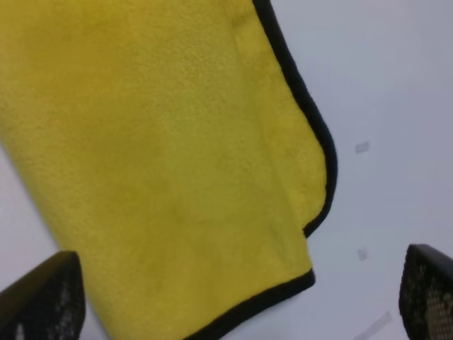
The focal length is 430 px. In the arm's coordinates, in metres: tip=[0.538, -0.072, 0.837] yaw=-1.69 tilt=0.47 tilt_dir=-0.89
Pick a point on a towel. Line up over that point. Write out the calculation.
Towel: pixel (163, 156)
Spot straight below the gripper: (163, 220)
Error right in the image ≈ 0.000 m
Error up in the image ≈ 0.033 m
Image right, in the arm's axes = (cos(yaw), sin(yaw)) = (cos(-1.69), sin(-1.69)) = (-0.119, -0.993)
Image up, in the arm's axes = (-sin(yaw), cos(yaw)) = (0.993, -0.119)
Move = error right · image right + error up · image up = 0.000 · (-0.119, -0.993) + 0.033 · (0.993, -0.119) = (0.033, -0.004) m
Target = tip + move = (0.538, -0.072) + (0.033, -0.004) = (0.571, -0.076) m
Distance to move = √(0.033² + (-0.004)²) = 0.033 m
Lined up already (within 0.02 m)? 0.033 ≥ 0.02, so no
